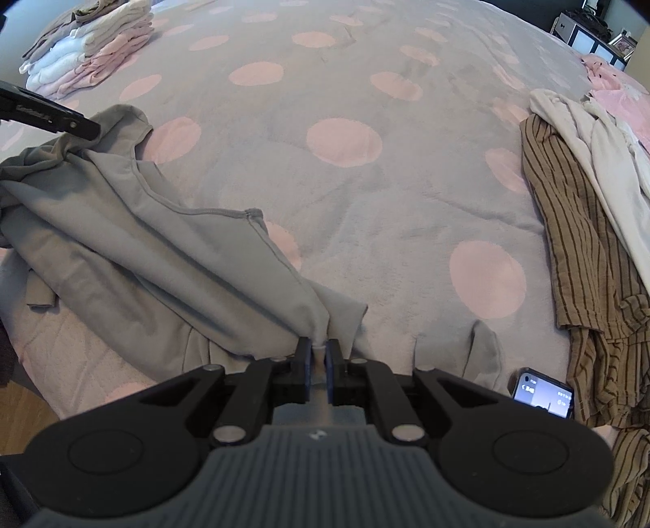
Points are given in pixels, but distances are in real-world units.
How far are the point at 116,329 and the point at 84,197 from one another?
11.2 cm

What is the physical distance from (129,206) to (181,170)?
0.288 ft

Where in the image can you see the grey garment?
[134,244]

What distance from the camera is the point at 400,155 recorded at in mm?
267

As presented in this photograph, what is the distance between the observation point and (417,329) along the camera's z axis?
196mm

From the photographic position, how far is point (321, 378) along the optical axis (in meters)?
0.142

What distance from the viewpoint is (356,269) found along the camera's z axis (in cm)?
21.4

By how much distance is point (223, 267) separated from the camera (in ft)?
0.524

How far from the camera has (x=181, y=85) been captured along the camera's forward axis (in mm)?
321

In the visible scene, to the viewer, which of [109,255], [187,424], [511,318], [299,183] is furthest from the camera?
[299,183]

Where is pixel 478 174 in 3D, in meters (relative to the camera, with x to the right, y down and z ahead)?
(0.154, -0.097, 0.263)

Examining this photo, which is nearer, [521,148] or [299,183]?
[299,183]

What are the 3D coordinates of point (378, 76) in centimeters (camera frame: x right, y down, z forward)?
(7.3, -25.8, 33.6)

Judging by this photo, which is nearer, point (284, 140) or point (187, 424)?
point (187, 424)

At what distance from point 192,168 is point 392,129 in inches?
7.89

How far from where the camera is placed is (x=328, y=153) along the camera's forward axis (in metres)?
0.263

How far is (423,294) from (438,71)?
368 millimetres

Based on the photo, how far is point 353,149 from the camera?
0.877 feet
